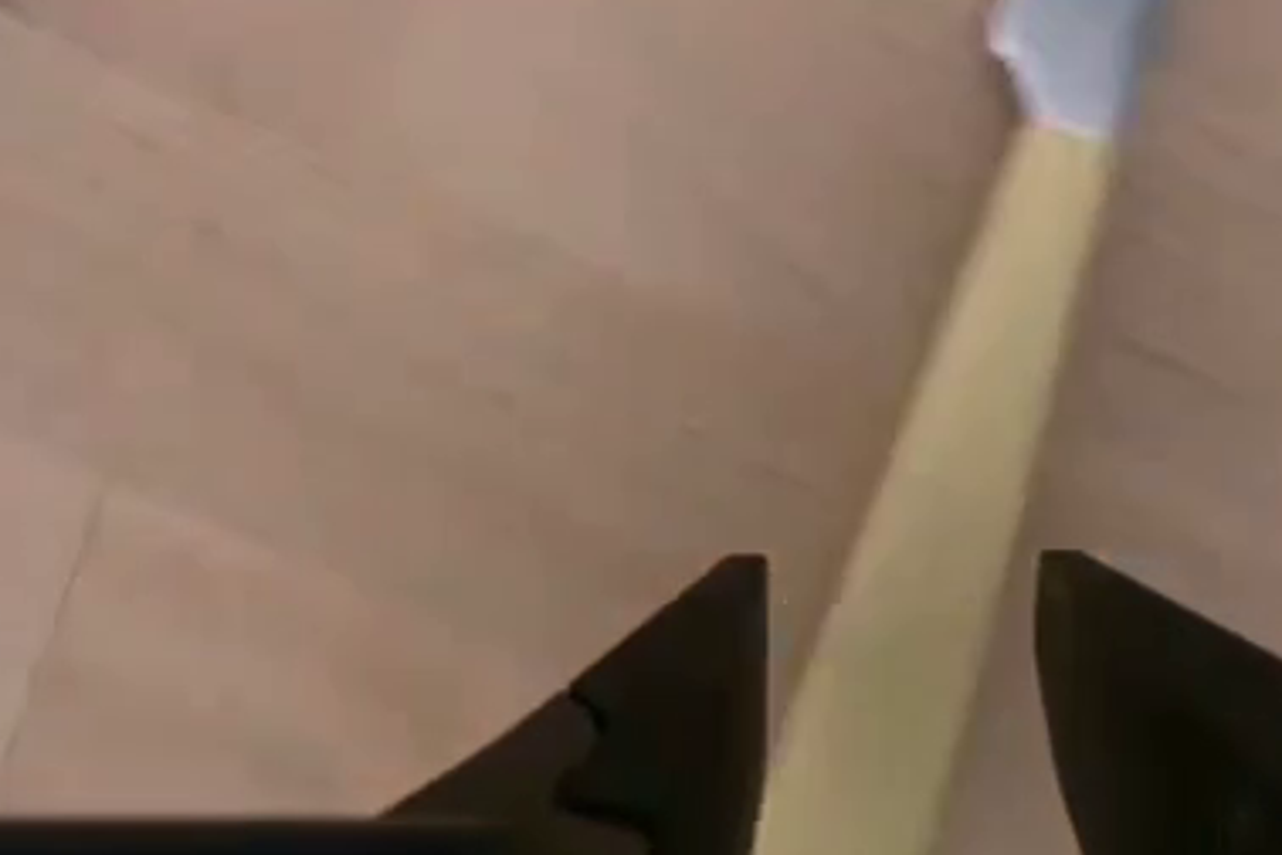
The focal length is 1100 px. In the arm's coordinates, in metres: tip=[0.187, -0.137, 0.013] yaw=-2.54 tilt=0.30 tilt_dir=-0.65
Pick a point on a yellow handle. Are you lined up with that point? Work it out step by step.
Yellow handle: at (964, 435)
Where the gripper would land: (898, 546)
Offset right in the image ≈ 0.008 m
Offset up in the image ≈ 0.014 m
Image right, in the arm's axes = (cos(yaw), sin(yaw)) = (cos(-2.54), sin(-2.54)) = (-0.824, -0.566)
Image up, in the arm's axes = (-sin(yaw), cos(yaw)) = (0.566, -0.824)
Move = offset right × image right + offset up × image up = 0.008 × (-0.824, -0.566) + 0.014 × (0.566, -0.824) = (0.001, -0.016) m
New position = tip + move = (0.187, -0.137) + (0.001, -0.016) = (0.188, -0.153) m
Distance to move = √(0.001² + (-0.016)²) = 0.016 m
Lined up (within 0.02 m)? 0.016 < 0.02, so yes
